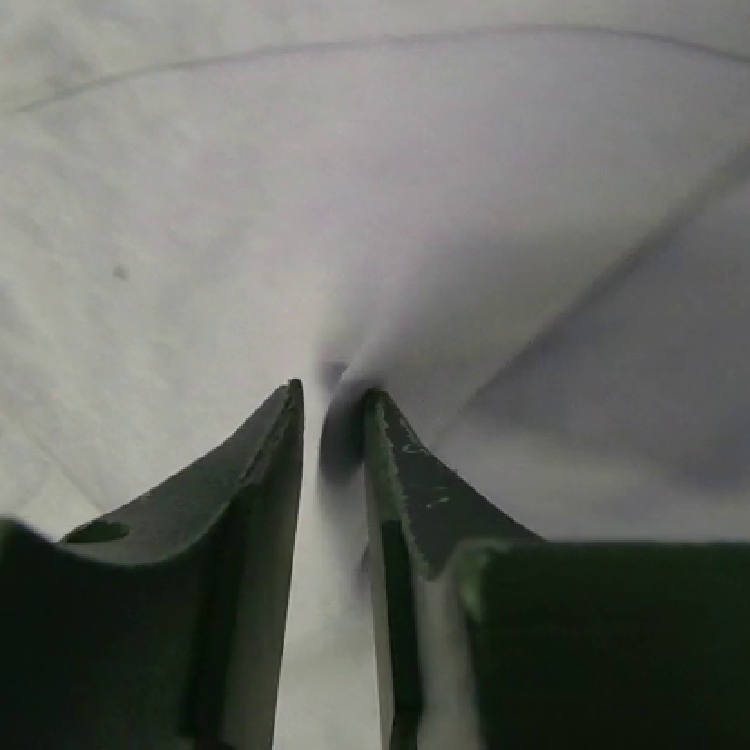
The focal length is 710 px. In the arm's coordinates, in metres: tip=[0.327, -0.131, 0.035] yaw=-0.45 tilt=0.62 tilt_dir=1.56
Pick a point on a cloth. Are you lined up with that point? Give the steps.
Cloth: pixel (564, 162)
Where the gripper would land, going straight down: (364, 366)
Offset right in the image ≈ 0.041 m
Offset up in the image ≈ 0.050 m
Image right, in the arm's axes = (cos(yaw), sin(yaw)) = (cos(-0.45), sin(-0.45)) = (0.900, -0.435)
Image up, in the arm's axes = (-sin(yaw), cos(yaw)) = (0.435, 0.900)
Move = offset right × image right + offset up × image up = 0.041 × (0.900, -0.435) + 0.050 × (0.435, 0.900) = (0.059, 0.027) m
Target = tip + move = (0.327, -0.131) + (0.059, 0.027) = (0.386, -0.104) m
Distance to move = √(0.059² + 0.027²) = 0.065 m
Lined up (within 0.02 m)? 0.065 ≥ 0.02, so no
